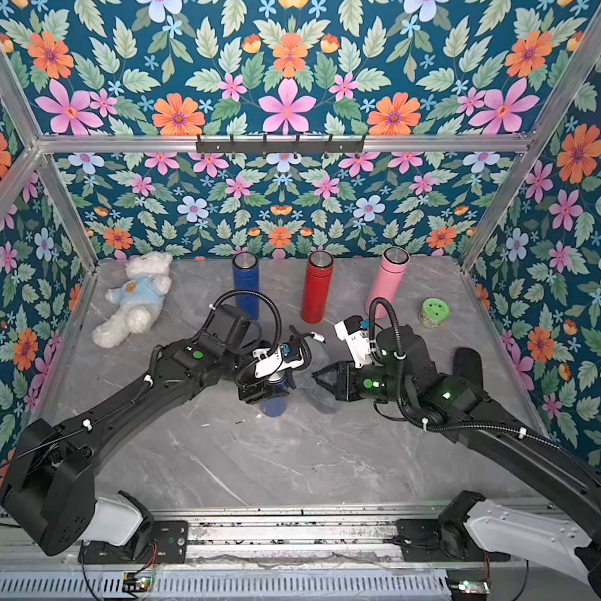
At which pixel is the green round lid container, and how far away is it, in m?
(434, 311), 1.044 m
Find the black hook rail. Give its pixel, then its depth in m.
(265, 147), 0.935 m
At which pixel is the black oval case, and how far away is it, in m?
(467, 363), 0.988 m
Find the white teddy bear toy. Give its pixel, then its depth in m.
(136, 302), 1.033 m
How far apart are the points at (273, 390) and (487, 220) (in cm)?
84.4
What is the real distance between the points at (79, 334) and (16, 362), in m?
0.180
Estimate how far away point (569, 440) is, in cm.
87.6
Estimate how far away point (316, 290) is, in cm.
99.5
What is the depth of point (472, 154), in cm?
99.1
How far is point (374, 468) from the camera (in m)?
0.843
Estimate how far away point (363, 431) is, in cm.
89.3
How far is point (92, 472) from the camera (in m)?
0.420
